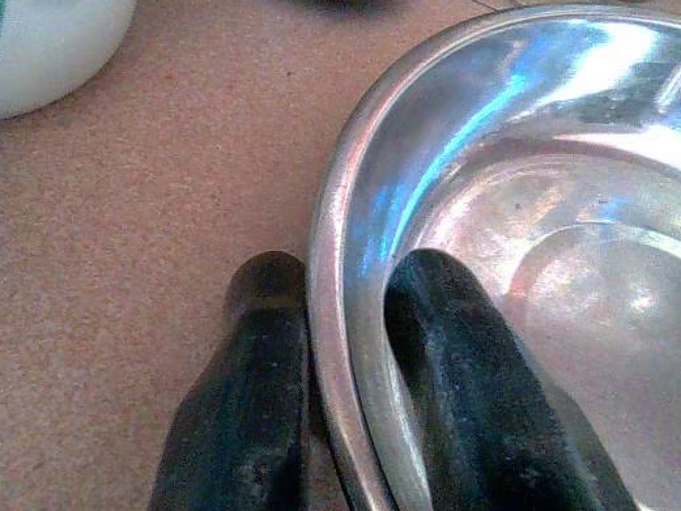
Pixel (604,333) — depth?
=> ~0.128m.
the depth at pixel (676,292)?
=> ~0.139m.
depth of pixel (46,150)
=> ~0.116m.
